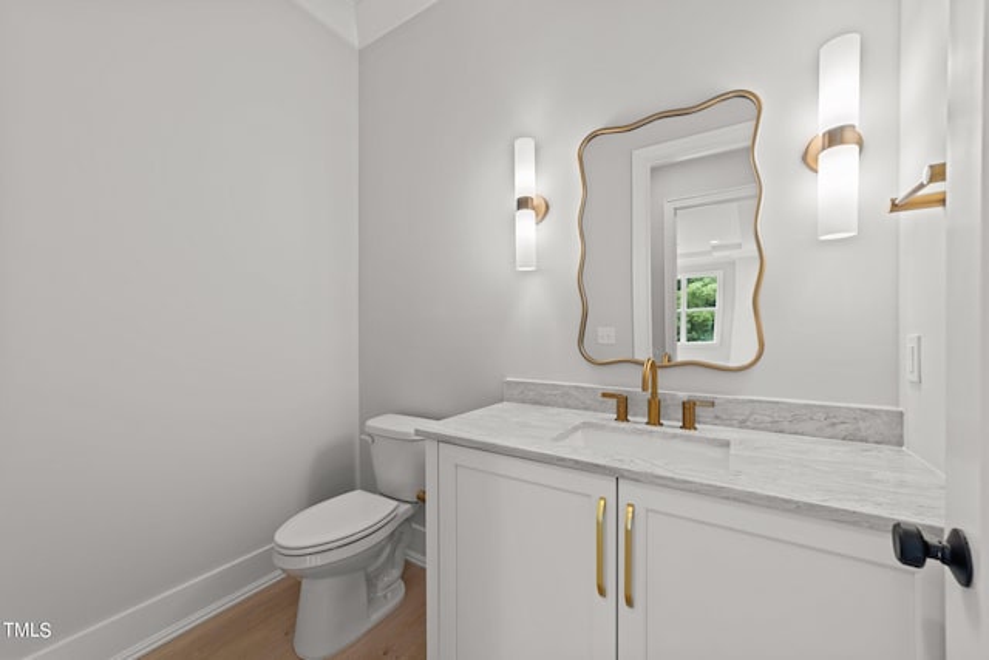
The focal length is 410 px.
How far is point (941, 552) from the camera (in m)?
0.470
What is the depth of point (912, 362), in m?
0.957
